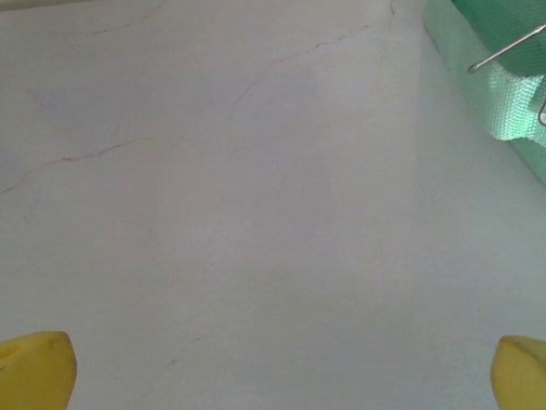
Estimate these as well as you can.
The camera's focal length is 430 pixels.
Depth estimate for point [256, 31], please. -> 33.3cm
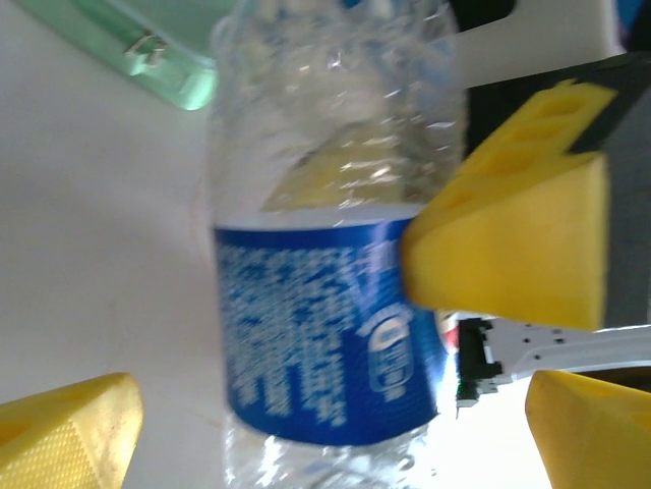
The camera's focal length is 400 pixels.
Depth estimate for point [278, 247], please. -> 7.2cm
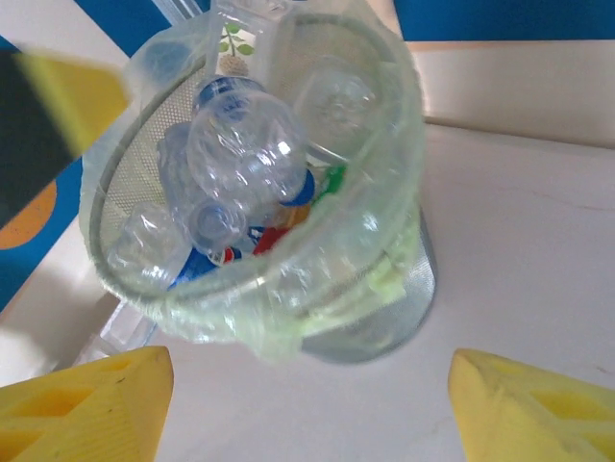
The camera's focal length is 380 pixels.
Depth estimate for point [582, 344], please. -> 35.4cm
